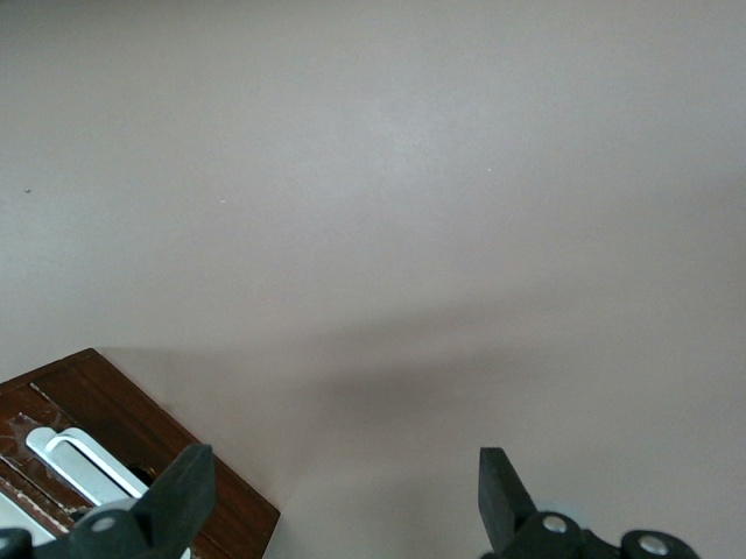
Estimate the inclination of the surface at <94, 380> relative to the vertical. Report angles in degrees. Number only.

2

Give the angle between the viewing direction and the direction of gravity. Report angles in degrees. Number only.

11

